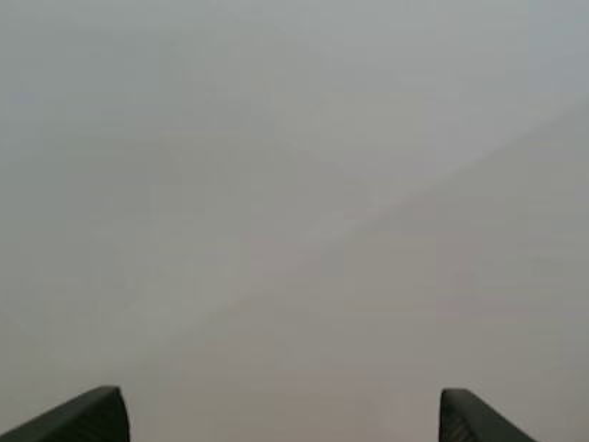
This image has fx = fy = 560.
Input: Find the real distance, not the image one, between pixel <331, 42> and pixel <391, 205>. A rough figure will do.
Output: It comes to 11 cm.
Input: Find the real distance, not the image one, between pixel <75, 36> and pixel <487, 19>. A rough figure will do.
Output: It comes to 23 cm.
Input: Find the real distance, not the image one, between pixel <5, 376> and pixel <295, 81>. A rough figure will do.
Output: It comes to 35 cm.
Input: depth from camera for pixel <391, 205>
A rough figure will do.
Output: Maybe 37 cm.
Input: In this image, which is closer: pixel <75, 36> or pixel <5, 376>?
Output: Closer: pixel <75, 36>
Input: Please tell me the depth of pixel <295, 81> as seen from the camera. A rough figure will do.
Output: Approximately 33 cm.
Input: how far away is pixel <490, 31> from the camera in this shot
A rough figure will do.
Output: That's 31 cm.
